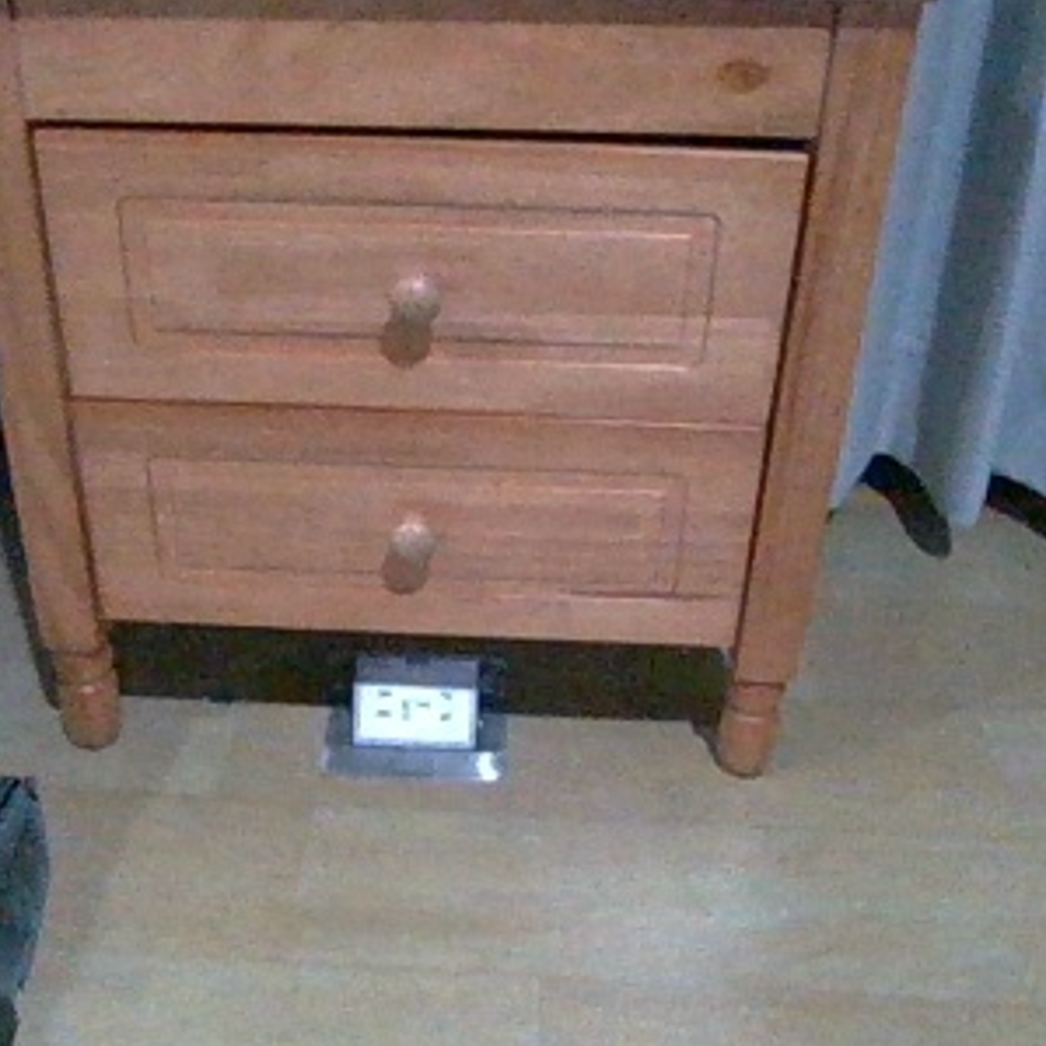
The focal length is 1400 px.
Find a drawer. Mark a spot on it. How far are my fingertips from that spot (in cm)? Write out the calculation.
Where the fingertips would meet: at (590, 842), depth ≈ 10.2 cm
Drawer: at (253, 267), depth ≈ 68.2 cm
Forward = object depth - fingertip depth = 68.2 - 10.2 = 58.0 cm
Right of the fingertips ≈ -11.3 cm
Down from the fingertips ≈ -15.8 cm
Distance = √(forward² + right² + down²) = √(58.0² + (-11.3)² + (-15.8)²) = 61.2 cm
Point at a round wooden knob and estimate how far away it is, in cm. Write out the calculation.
Location: (418, 299)
Edge pixels: (405, 360), (419, 273)
Size in the image = √((419 - 405)² + (360 - 273)²) = 88 px
True size ≈ 4.5 cm
Depth = focal length · true size / size in the image = 1400 · 4.5 / 88 = 71.6 cm
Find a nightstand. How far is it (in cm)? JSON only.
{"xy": [425, 222], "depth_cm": 67.0}
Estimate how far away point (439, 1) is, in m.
0.61
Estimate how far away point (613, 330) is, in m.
0.69
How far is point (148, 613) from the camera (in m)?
0.81
